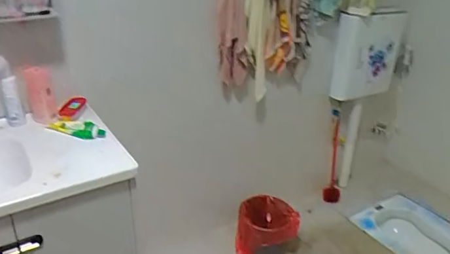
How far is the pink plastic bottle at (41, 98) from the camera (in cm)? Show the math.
Edge pixels: (33, 66), (46, 124)
Physical size ≈ 18.6 cm
Size in the image = √((46 - 33)² + (124 - 66)²) = 59 px
Focal length ≈ 420 px
Depth = focal length × physical size / size in the image = 420 × 18.6 / 59 = 132.4 cm
